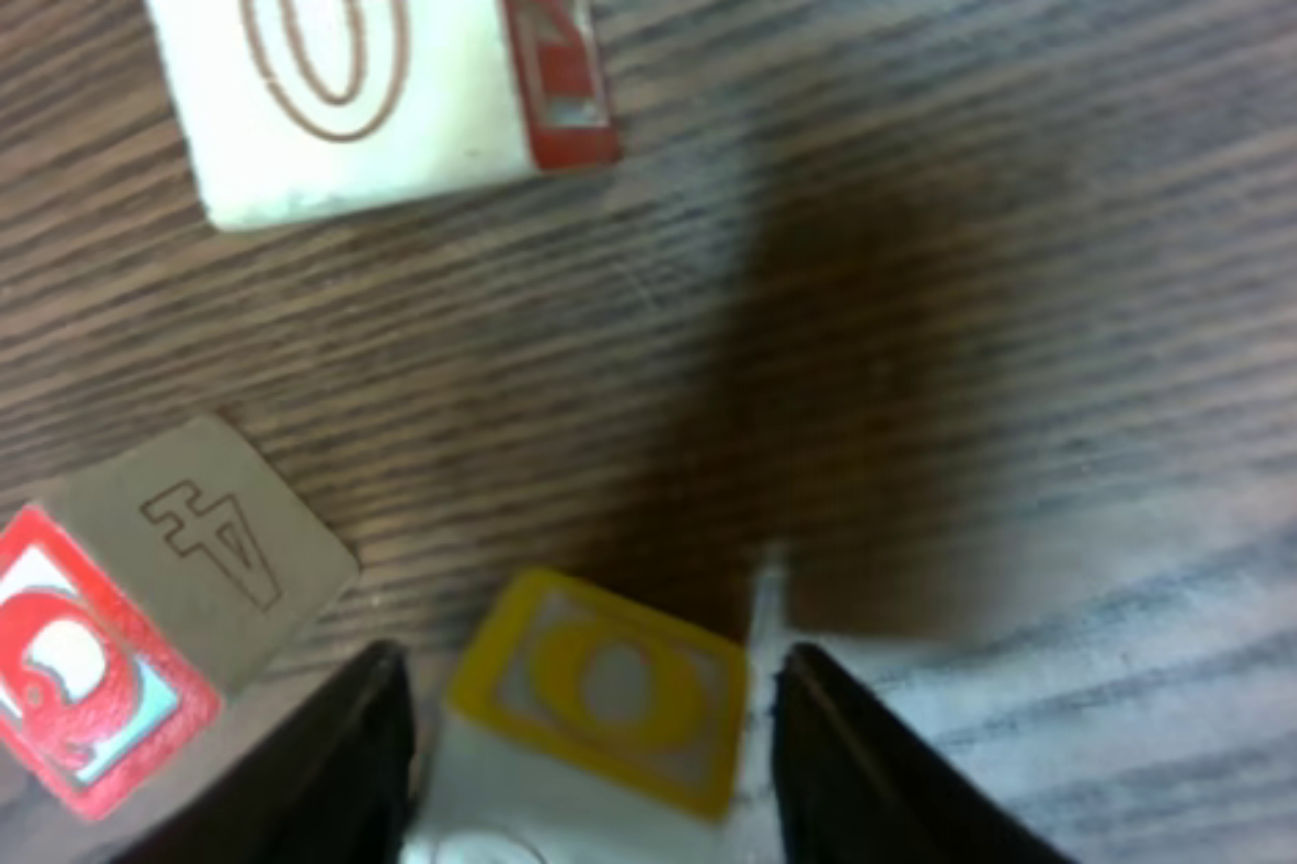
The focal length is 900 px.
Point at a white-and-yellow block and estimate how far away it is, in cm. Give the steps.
Location: (591, 716)
Edge pixels: (444, 710), (735, 761)
Span in the image = sqrt((735 - 444)^2 + (761 - 710)^2) = 295 px
True span ≈ 2.9 cm
Distance = focal length * true span / span in the image = 900 * 2.9 / 295 = 8.8 cm
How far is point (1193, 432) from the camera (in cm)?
9.0
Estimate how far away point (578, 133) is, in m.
0.082
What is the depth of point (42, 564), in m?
0.094
